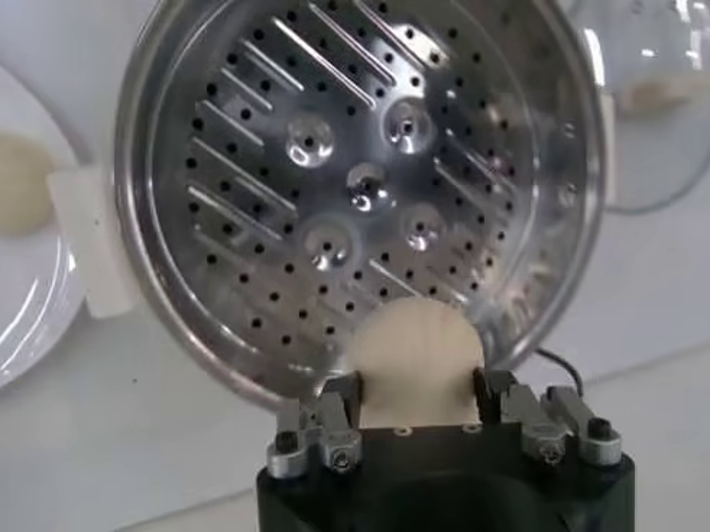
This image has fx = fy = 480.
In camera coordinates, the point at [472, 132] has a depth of 35.8 cm.
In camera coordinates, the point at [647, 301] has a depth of 61.6 cm.
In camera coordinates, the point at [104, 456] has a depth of 49.1 cm.
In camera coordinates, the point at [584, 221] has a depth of 32.3 cm.
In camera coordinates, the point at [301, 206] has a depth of 34.0 cm.
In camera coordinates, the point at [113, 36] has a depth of 41.8 cm.
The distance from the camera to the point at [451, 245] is 37.3 cm.
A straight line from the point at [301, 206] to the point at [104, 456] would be 34.8 cm long.
